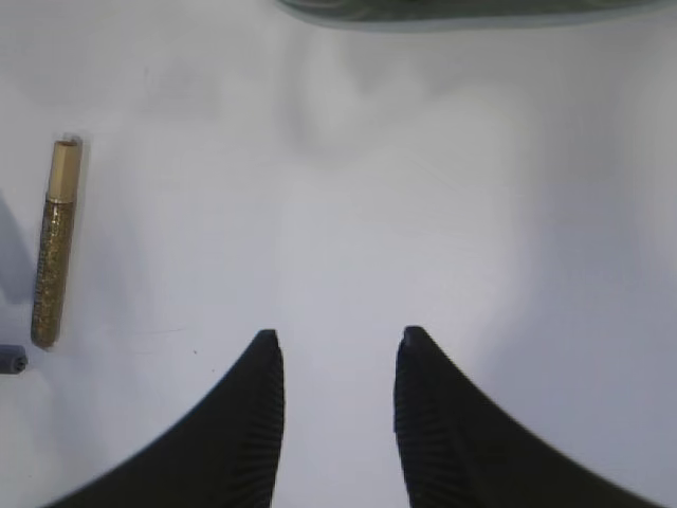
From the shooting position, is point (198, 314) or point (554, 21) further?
point (198, 314)

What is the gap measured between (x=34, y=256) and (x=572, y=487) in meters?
0.330

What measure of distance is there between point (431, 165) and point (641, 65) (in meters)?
0.096

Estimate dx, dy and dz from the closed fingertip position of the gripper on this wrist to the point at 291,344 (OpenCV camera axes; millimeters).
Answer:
(-27, 36, 171)

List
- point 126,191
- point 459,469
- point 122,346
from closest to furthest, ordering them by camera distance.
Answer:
point 459,469 < point 126,191 < point 122,346

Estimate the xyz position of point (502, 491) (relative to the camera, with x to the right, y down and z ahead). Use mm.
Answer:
(19, 30, 62)

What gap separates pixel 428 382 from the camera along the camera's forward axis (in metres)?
0.091

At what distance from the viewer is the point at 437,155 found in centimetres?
24.8

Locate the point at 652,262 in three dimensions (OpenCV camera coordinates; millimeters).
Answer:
(143, 13, 240)

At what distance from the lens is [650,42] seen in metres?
0.218

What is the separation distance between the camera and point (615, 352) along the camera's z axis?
25.4 cm

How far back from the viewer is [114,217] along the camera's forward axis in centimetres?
29.6

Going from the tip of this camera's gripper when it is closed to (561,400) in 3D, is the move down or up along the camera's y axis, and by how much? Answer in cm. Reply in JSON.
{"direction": "down", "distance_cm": 5.9}

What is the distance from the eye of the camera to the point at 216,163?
274 millimetres

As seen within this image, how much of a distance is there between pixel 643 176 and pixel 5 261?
1.158ft

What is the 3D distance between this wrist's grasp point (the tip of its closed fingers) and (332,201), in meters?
0.150

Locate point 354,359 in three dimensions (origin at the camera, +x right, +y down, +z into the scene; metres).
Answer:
(0.008, 0.069, 0.286)

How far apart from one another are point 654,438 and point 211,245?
24.9 centimetres

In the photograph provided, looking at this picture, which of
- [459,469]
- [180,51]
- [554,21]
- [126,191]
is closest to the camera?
[459,469]

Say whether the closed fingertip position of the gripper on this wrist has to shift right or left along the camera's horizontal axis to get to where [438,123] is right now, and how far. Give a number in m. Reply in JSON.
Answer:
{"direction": "right", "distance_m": 0.047}

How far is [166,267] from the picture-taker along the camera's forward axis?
0.297 metres

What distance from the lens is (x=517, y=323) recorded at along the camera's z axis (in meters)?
0.261

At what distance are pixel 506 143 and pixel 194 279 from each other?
18.2 centimetres

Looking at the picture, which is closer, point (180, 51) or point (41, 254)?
point (180, 51)

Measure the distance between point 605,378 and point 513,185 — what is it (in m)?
0.107

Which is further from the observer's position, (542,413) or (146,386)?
(146,386)

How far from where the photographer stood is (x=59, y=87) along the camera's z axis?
283 mm
